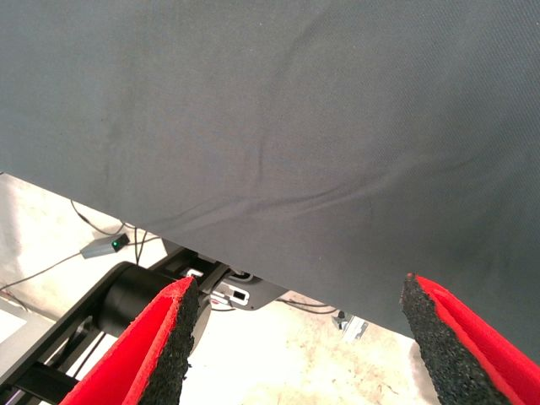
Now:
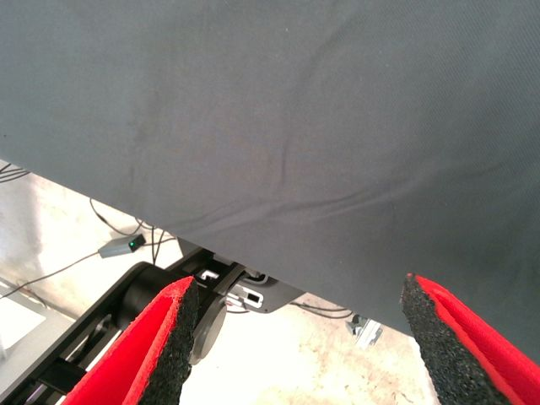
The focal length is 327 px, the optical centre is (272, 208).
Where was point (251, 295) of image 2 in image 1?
[236, 293]
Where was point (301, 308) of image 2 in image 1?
[288, 304]
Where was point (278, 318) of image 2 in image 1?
[264, 315]
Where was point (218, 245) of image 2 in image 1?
[197, 243]
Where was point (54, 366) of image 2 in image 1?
[31, 371]
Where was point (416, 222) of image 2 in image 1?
[393, 216]
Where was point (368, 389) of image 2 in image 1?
[354, 382]
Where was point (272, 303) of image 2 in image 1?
[258, 300]
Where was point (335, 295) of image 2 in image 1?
[315, 292]
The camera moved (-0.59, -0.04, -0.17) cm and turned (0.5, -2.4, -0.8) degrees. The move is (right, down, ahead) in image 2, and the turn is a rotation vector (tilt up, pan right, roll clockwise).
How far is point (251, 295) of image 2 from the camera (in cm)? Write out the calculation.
Match in image 1: (236, 293)
Lens distortion: small
With the camera's turn undone = (236, 293) rotated by (-0.5, 2.4, 0.8) degrees = (249, 295)
Disparity in x = 249 − 251 = -2 px, too small to triangulate
Depth by eye ≈ 102.5 cm
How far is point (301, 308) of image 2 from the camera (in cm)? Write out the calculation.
Match in image 1: (288, 304)
Lens distortion: small
With the camera's turn undone = (288, 304) rotated by (-0.5, 2.4, 0.8) degrees = (300, 308)
Disparity in x = 300 − 301 = -1 px, too small to triangulate
Depth by eye ≈ 141.3 cm
